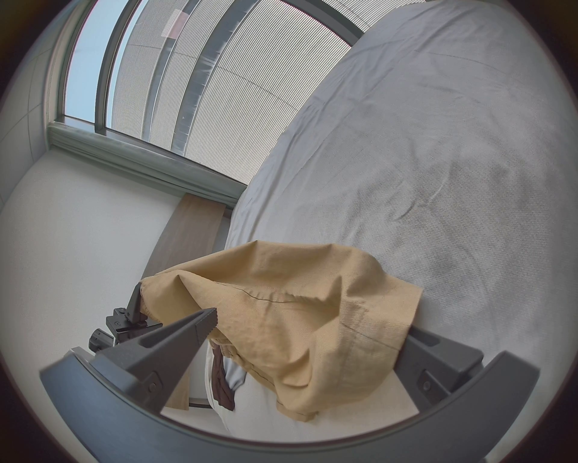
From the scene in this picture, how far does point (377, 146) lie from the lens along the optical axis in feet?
0.692

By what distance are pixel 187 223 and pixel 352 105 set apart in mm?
1252

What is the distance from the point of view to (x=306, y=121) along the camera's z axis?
0.568 metres

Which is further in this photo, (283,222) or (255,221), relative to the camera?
(255,221)

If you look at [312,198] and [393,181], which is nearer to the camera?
[393,181]

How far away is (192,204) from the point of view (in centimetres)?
120.1

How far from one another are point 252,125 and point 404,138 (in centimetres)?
111.1

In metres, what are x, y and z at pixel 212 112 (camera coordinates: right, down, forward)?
(-0.544, -0.845, 0.878)

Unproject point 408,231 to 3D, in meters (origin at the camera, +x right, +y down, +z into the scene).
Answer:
(0.129, 0.000, 0.142)

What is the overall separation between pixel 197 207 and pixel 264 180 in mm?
780

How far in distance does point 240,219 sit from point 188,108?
0.925m

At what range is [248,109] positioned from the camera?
2.938 ft

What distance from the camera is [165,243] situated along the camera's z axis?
90.8 cm

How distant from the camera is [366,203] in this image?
0.670ft

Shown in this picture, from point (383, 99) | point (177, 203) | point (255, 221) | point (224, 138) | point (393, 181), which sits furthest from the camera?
point (177, 203)

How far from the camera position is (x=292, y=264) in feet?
0.600

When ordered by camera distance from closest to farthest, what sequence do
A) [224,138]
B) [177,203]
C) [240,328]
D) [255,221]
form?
1. [240,328]
2. [255,221]
3. [224,138]
4. [177,203]

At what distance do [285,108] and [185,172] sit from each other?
2.915 ft

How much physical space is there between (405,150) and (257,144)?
3.765ft

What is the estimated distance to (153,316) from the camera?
168mm

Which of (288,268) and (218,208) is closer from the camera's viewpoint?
(288,268)

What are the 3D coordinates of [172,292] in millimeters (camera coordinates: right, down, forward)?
(-155, 80, 170)

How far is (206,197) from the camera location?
1.263m
